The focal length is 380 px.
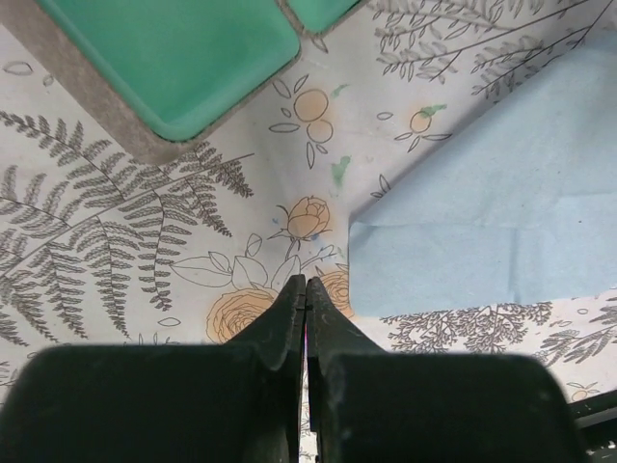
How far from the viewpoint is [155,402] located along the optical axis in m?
0.030

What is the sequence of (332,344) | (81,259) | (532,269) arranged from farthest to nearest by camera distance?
1. (532,269)
2. (81,259)
3. (332,344)

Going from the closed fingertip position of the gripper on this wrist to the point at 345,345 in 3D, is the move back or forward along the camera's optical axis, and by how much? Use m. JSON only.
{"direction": "back", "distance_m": 0.070}

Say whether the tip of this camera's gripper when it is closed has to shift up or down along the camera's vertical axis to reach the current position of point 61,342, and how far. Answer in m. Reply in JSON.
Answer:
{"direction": "down", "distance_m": 0.029}

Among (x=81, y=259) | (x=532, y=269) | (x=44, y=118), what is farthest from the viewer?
(x=532, y=269)

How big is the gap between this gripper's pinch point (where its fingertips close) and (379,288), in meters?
0.040

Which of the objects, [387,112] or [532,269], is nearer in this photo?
[387,112]

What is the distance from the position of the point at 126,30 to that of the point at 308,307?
87mm

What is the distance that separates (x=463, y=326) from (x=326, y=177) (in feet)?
0.335

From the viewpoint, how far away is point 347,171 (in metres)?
0.150

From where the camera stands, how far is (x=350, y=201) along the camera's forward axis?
0.154 m

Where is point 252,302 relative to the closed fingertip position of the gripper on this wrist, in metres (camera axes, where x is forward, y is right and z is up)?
(0.018, -0.024, -0.011)

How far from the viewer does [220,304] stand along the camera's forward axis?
0.166 metres

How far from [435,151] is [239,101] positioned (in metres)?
0.085

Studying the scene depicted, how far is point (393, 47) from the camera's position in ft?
0.442

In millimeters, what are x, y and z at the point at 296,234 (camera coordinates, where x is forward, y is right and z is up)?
(157, -6, 0)

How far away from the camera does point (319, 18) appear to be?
0.117m

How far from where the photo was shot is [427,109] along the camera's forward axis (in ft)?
0.472

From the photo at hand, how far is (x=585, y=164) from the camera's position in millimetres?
157

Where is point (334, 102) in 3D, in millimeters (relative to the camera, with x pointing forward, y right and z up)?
(140, 9, 49)

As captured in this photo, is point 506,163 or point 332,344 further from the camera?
point 506,163

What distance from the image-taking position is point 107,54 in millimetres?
79

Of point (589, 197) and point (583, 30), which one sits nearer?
point (583, 30)

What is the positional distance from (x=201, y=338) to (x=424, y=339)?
106mm

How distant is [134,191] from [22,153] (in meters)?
0.040

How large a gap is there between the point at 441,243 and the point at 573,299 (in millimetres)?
81

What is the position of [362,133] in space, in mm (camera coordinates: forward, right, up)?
(145, 20, 39)
